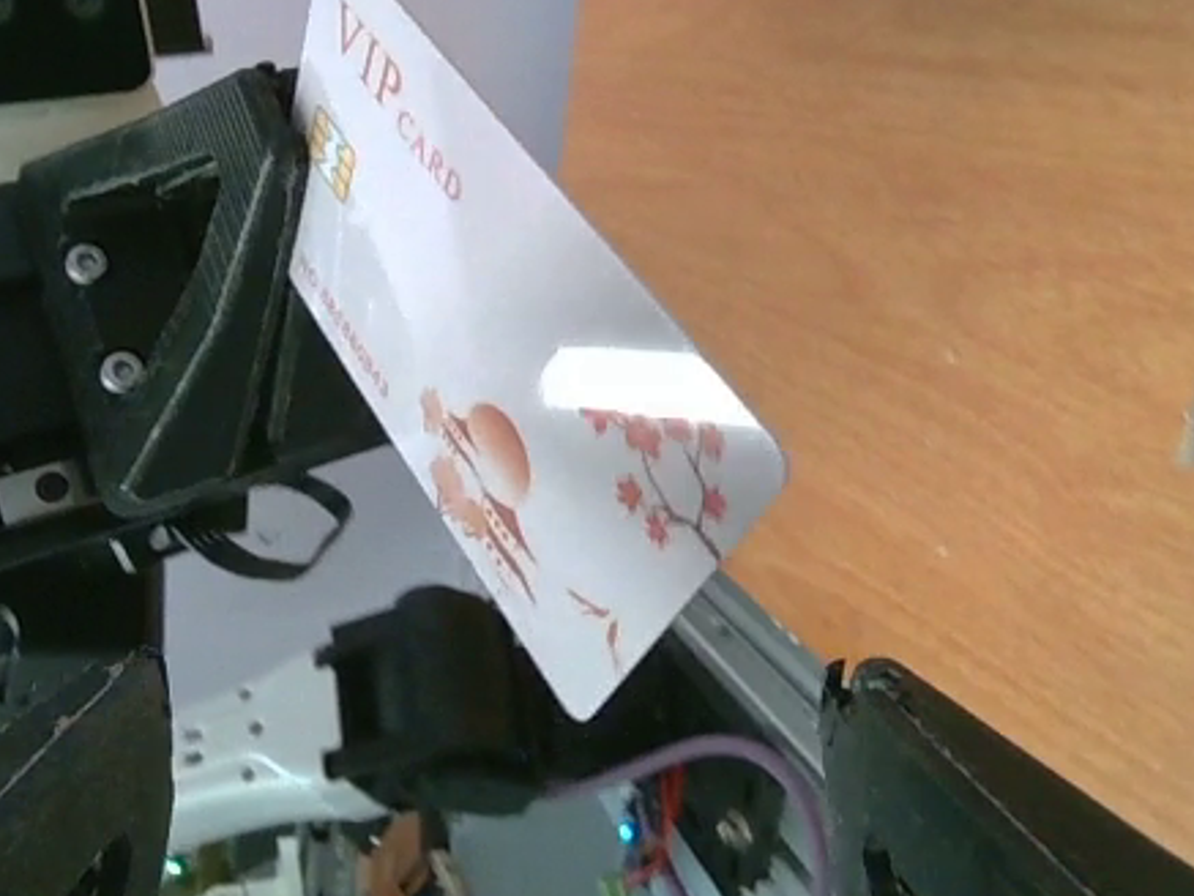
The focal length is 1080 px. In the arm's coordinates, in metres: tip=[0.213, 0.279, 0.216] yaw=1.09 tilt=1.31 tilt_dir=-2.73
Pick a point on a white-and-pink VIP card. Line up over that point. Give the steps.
White-and-pink VIP card: at (591, 463)
Going straight down, the gripper lands: right of the picture
Gap right in the picture ≈ -0.008 m
Gap up in the picture ≈ 0.023 m
Picture right, in the arm's axes = (cos(yaw), sin(yaw)) = (cos(1.09), sin(1.09)) = (0.462, 0.887)
Picture up, in the arm's axes = (-sin(yaw), cos(yaw)) = (-0.887, 0.462)
Move = gap right × picture right + gap up × picture up = -0.008 × (0.462, 0.887) + 0.023 × (-0.887, 0.462) = (-0.024, 0.004) m
Target = tip + move = (0.213, 0.279) + (-0.024, 0.004) = (0.189, 0.283) m
Length of the move = √((-0.024)² + 0.004²) = 0.024 m
Lined up already (within 0.02 m)? 0.024 ≥ 0.02, so no
